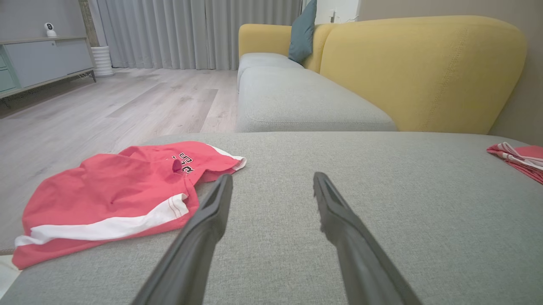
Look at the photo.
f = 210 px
The spot at pixel (196, 273) appears at a camera distance of 0.06 metres.
In camera coordinates, the spot at pixel (94, 27) has a depth of 2.54 metres.
The depth of the spot at pixel (338, 13) exceeds that of the spot at pixel (494, 54) by 1.41 metres.
The z-distance from the camera to the spot at pixel (469, 202) is 0.29 metres.
From where the picture was taken, the spot at pixel (191, 177) is about 0.30 metres away.
The depth of the spot at pixel (480, 151) is 0.44 metres.
Measured in 3D, the distance from the spot at pixel (480, 151) to the spot at pixel (196, 273) is 0.62 metres.
